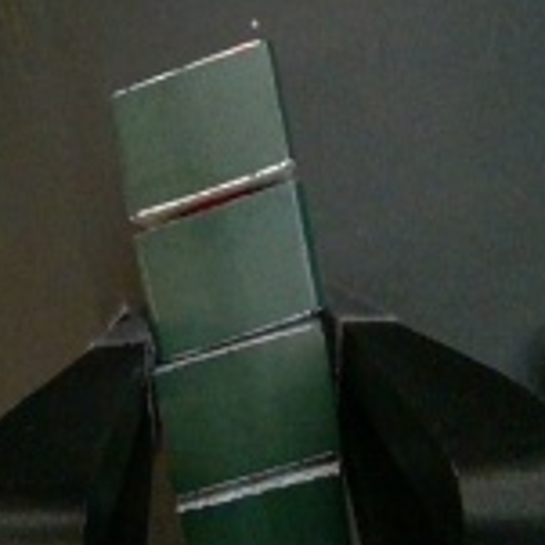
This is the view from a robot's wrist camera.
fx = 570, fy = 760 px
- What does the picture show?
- A column of green square-faced blocks sits between two black gripper fingers against a dark, plain background.
- In this photo, does the point at (409,387) lie less than 7 inches from the point the shot was taken from? Return a boolean.
- true
- which of the point at (312,73) and the point near (236,323) does the camera see from farther away
- the point at (312,73)
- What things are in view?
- Green blocks, two black gripper fingers, dark surface
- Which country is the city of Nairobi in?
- Nairobi is in Kenya.
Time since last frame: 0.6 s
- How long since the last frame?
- It has been 0.6 s since the last frame.
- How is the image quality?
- Dim, grainy and slightly blurry
